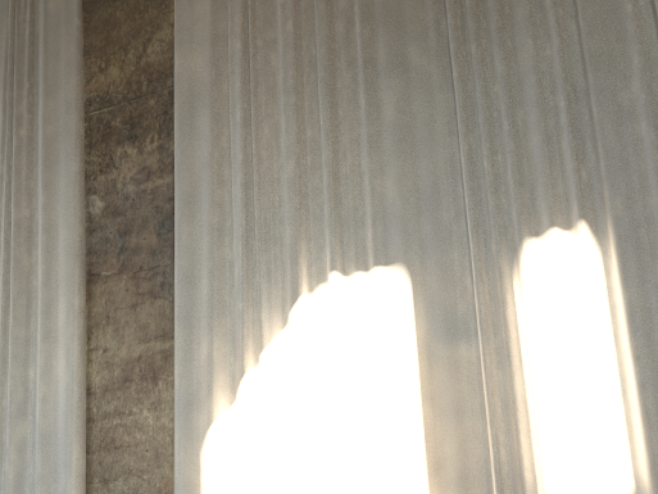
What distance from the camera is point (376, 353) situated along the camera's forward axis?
860 cm

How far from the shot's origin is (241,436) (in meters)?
8.73

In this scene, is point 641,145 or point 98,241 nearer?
point 641,145

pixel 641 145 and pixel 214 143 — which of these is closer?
pixel 641 145

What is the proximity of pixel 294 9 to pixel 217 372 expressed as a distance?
3.27m

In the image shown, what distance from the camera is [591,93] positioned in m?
8.63

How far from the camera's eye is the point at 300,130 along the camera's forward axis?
960cm

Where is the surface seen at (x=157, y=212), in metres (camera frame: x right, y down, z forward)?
(-1.55, -0.31, 10.10)

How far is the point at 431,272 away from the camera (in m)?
8.66

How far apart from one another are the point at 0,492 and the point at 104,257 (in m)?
2.30

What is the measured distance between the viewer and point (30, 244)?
34.2ft

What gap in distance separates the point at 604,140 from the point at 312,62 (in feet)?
8.75

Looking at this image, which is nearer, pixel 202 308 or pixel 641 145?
pixel 641 145

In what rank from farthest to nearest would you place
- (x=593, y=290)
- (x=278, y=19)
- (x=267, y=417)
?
(x=278, y=19), (x=267, y=417), (x=593, y=290)

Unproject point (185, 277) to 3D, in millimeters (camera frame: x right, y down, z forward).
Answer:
(-1224, 262, 9535)

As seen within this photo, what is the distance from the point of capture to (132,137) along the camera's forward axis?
10.5 metres

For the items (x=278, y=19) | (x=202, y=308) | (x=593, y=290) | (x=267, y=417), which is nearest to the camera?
(x=593, y=290)

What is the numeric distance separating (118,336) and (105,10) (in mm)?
3439

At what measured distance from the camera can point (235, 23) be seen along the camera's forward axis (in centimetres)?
1022

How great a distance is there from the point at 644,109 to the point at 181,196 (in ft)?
12.6

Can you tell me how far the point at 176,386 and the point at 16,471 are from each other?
1.70 meters

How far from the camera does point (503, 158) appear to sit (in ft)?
28.8

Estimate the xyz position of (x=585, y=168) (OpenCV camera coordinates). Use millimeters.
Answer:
(1861, -561, 8508)
